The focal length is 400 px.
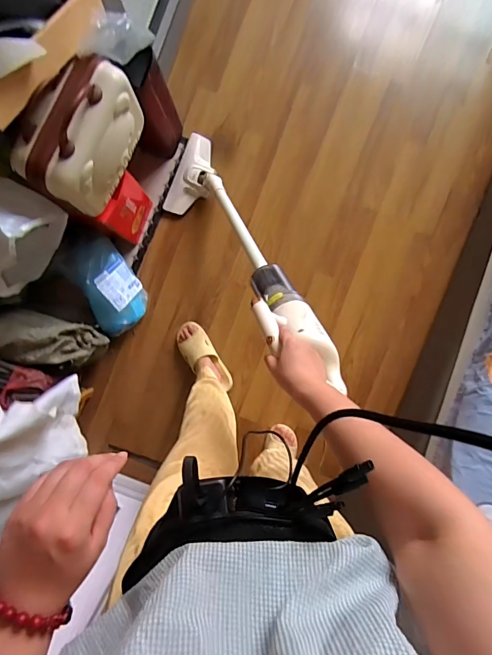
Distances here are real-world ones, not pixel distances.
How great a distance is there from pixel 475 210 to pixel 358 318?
491 mm

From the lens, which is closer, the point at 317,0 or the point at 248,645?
the point at 248,645

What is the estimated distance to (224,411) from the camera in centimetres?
104.9

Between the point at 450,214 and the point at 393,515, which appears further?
the point at 450,214

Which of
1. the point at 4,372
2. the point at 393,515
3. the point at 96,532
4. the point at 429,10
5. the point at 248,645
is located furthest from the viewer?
the point at 429,10

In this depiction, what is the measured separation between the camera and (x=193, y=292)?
1348 mm

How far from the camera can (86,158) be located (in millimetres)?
839

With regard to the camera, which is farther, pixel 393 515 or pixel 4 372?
pixel 4 372

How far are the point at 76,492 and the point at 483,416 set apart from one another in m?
0.904

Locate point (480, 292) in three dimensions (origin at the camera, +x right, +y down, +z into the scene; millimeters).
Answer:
(622, -94, 1066)

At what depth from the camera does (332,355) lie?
26.82 inches

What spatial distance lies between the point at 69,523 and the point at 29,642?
0.285ft

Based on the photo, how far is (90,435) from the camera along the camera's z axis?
134.1cm

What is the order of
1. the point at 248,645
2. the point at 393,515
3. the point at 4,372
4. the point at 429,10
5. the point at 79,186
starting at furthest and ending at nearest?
the point at 429,10
the point at 4,372
the point at 79,186
the point at 393,515
the point at 248,645

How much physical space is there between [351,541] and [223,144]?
4.083 feet

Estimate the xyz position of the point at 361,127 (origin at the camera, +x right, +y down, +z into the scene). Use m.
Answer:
(0.378, -0.654, 1.314)

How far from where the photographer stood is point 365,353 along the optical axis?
1316 mm

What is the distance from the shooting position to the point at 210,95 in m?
1.327

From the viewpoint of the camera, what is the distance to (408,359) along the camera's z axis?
4.250ft

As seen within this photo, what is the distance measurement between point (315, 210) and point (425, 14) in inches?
27.63

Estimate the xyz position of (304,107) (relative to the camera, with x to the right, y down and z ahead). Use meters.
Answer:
(0.190, -0.718, 1.308)

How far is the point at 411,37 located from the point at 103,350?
1.396m

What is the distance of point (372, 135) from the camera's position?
131.7 cm
